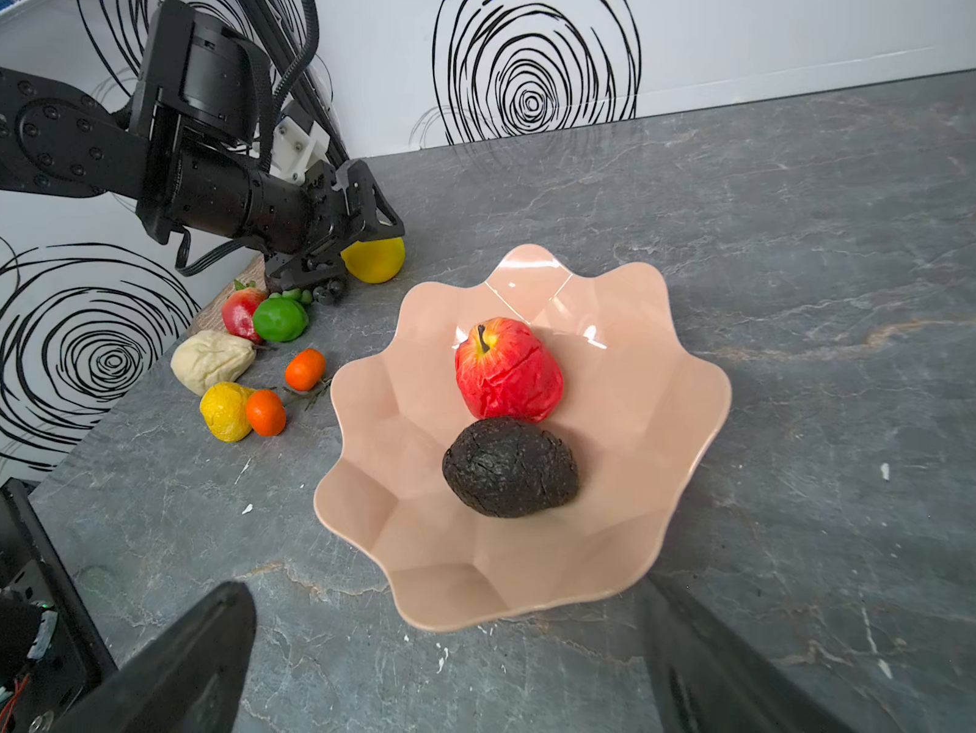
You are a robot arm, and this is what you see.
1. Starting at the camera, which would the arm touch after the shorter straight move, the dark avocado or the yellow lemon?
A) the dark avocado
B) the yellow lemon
A)
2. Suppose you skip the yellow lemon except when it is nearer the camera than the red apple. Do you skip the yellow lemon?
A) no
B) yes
B)
